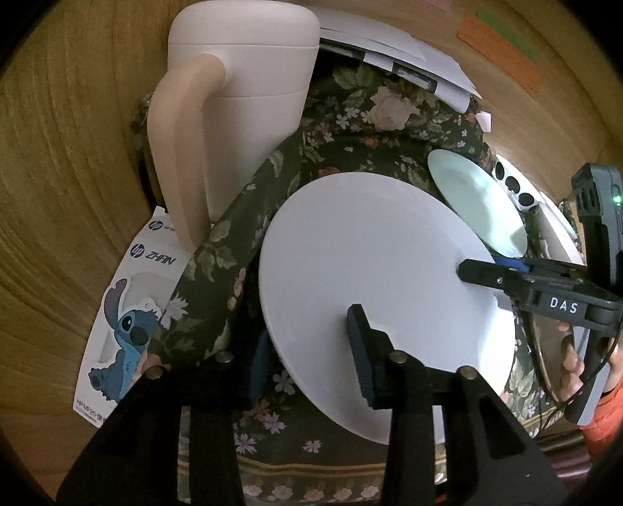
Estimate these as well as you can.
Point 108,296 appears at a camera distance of 9 cm.
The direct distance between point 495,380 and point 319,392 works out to 13 cm.
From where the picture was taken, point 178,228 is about 10 cm away.
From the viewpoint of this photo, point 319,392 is 9 cm away.
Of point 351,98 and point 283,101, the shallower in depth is point 283,101.
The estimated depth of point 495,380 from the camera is 11 cm.
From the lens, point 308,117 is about 22 cm away.
